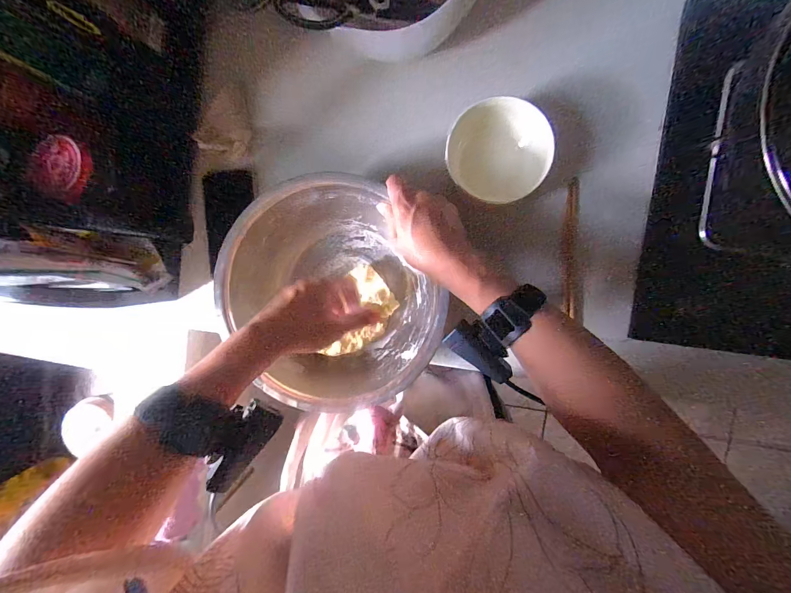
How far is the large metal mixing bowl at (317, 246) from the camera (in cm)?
42.3
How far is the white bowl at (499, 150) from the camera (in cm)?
40.5
